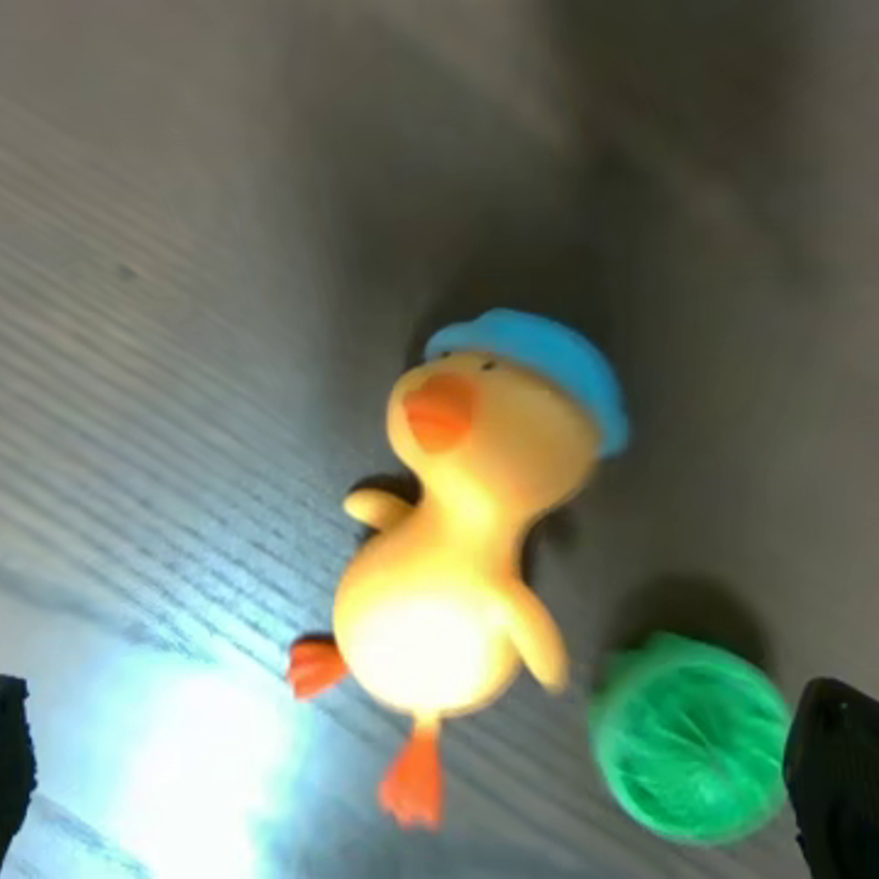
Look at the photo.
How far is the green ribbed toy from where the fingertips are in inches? 5.6
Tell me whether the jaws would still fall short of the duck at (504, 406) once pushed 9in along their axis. No
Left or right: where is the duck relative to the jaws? right
